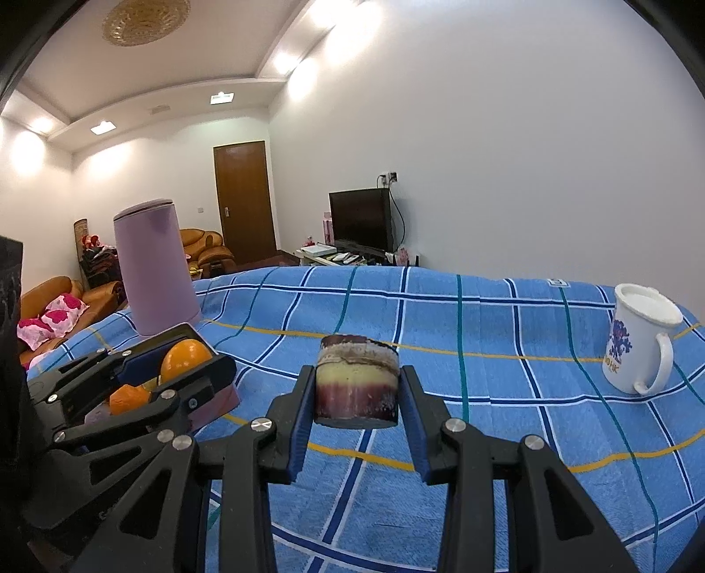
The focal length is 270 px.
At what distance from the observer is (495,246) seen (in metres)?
1.246

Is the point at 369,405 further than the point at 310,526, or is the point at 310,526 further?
the point at 310,526

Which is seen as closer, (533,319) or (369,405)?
(369,405)

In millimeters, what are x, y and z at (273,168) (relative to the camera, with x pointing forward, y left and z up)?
(3843, 1328, 2176)

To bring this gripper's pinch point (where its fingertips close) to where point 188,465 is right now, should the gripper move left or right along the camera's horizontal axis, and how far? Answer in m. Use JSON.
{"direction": "left", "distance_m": 0.047}

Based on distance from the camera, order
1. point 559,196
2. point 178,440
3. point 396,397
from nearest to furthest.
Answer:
point 178,440 → point 396,397 → point 559,196

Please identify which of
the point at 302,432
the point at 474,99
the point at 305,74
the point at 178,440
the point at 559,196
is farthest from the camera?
the point at 305,74

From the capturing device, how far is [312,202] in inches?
114.38

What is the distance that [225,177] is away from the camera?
3630 millimetres

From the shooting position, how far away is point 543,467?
0.163ft

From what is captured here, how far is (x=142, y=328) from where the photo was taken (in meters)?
0.358

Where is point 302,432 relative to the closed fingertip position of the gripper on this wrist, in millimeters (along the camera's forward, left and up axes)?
(-46, 19, -7)

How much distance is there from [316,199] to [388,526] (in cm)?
301.4

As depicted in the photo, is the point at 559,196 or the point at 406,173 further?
the point at 406,173

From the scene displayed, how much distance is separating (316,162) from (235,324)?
2678mm

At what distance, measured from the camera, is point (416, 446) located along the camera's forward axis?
0.078 metres

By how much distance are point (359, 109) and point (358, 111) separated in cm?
2.3

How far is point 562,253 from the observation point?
0.930 meters

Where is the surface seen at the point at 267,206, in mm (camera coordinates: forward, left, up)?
(4130, 1470, 1618)

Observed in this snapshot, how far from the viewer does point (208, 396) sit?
0.113 m

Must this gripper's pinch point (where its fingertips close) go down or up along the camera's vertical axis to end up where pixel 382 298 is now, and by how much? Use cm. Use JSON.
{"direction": "up", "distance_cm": 4.3}

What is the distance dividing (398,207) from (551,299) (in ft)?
5.365

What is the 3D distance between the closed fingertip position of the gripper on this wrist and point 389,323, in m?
0.221

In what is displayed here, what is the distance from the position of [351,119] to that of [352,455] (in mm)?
2386

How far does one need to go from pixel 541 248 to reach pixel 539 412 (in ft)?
3.748

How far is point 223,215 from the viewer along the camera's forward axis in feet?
12.446

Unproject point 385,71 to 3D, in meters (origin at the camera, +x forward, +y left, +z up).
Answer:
(1.398, -0.216, 1.664)
